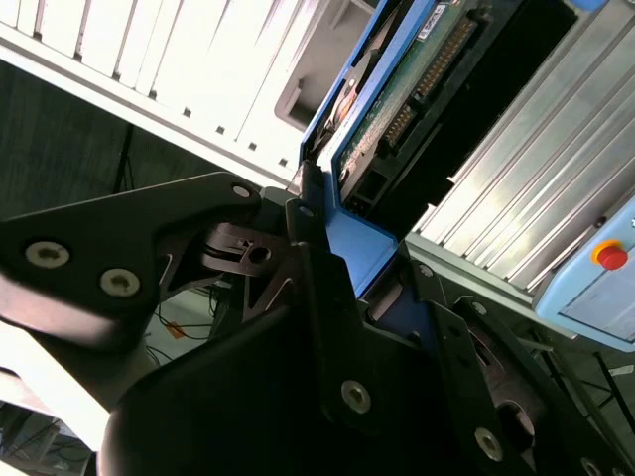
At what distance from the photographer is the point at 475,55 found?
0.108m

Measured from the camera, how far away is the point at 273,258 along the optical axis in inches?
4.37

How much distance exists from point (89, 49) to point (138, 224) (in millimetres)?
419

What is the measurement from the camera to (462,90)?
113mm

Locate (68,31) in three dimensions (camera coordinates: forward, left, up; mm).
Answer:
(391, 249, 206)

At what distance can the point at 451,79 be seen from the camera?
0.112m

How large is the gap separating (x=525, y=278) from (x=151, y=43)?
55.8cm

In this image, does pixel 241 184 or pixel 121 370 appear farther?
pixel 241 184

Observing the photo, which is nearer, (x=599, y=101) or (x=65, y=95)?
(x=599, y=101)

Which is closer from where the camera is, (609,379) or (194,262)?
(194,262)

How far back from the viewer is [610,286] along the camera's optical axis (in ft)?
1.717

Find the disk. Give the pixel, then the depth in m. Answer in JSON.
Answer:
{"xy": [398, 98], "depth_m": 0.126}

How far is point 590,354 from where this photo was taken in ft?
5.780

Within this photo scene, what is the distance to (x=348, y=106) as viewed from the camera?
18.4 cm

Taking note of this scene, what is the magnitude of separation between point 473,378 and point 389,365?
0.064 ft

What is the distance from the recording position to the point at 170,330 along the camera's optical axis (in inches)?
60.54

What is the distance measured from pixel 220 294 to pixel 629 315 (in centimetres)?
115.4

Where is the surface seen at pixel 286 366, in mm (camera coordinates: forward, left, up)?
(72, 6, -24)
